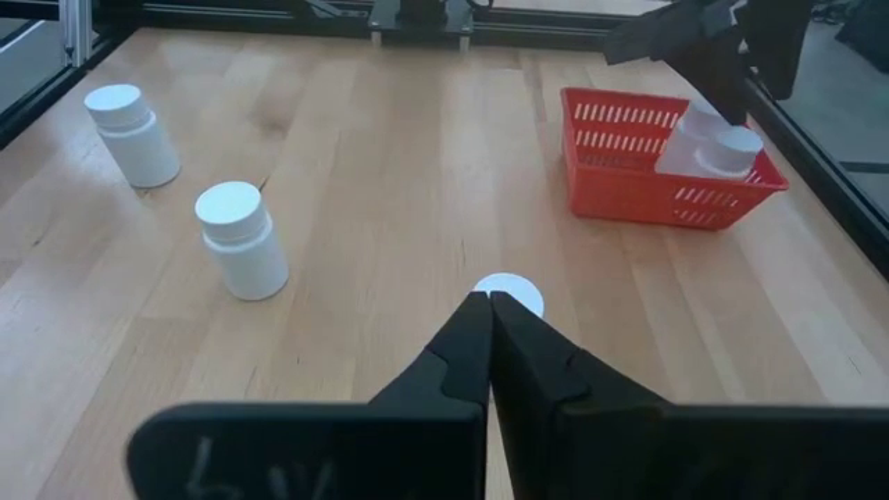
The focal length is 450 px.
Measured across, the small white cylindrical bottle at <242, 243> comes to 1.5 inches.
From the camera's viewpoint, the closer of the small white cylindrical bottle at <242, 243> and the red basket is the small white cylindrical bottle.
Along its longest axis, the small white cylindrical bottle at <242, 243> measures 3.0 inches.
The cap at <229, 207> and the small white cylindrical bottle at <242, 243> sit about 0.9 inches from each other.
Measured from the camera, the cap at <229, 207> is 10.1 inches away.
